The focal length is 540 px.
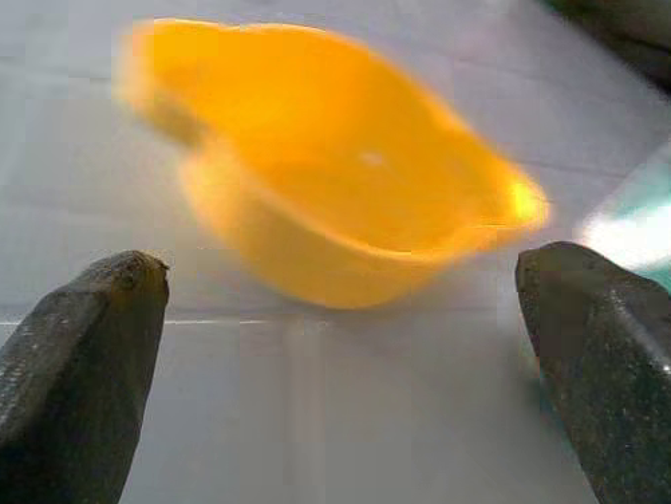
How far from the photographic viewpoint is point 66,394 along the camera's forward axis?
0.061 metres

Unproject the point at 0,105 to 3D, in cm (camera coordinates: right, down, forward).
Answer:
(-12.4, -5.4, 19.5)

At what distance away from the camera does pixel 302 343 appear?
19.3 centimetres

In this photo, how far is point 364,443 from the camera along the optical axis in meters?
0.182

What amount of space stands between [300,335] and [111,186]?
8.7 centimetres

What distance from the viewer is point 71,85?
0.216m

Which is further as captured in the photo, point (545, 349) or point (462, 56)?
point (462, 56)

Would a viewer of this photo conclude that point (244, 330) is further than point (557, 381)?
Yes

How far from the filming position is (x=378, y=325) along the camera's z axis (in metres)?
0.212

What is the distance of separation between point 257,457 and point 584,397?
0.361ft

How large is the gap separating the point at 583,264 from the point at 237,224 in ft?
0.338

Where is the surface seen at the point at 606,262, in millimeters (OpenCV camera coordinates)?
(41, 1, 82)

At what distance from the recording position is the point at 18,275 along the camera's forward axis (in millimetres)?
162

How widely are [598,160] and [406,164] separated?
23.2cm

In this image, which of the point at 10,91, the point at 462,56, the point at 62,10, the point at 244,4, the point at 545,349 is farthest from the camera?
the point at 462,56

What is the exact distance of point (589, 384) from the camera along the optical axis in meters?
0.077

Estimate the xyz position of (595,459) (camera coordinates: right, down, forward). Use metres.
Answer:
(0.036, 0.029, 0.077)

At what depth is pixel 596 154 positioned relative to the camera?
0.399 m

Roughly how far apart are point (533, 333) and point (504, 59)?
39.0 centimetres

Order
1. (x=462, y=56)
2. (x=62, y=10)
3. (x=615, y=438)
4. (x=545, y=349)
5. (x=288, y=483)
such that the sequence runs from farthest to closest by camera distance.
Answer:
(x=462, y=56) > (x=62, y=10) > (x=288, y=483) > (x=545, y=349) > (x=615, y=438)

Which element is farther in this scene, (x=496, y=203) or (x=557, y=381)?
(x=496, y=203)

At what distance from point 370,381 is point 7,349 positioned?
147 mm

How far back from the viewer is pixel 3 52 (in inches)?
8.25
